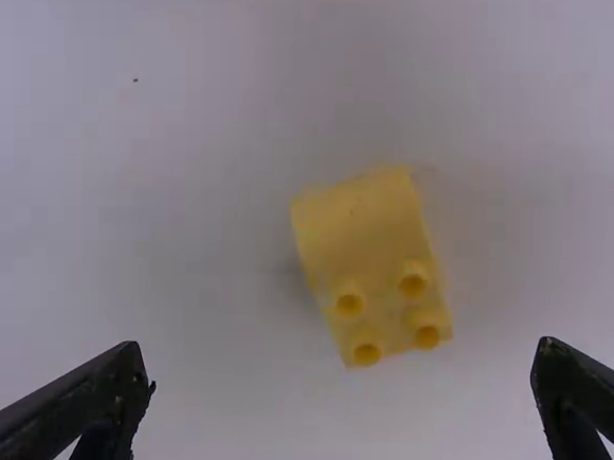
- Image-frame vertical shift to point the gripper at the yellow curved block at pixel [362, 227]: up
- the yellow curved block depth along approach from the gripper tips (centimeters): 2
